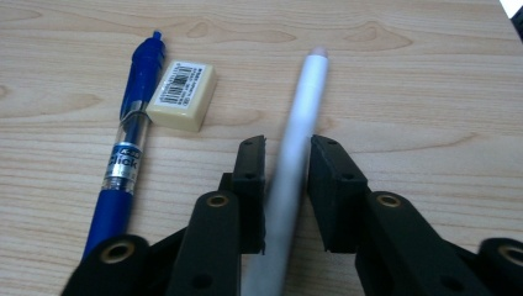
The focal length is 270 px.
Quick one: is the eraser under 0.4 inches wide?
No
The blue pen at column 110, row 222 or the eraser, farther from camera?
Between the blue pen at column 110, row 222 and the eraser, the one lying at greater depth is the eraser.
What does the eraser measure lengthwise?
Tip to tip, the eraser measures about 1.3 inches.
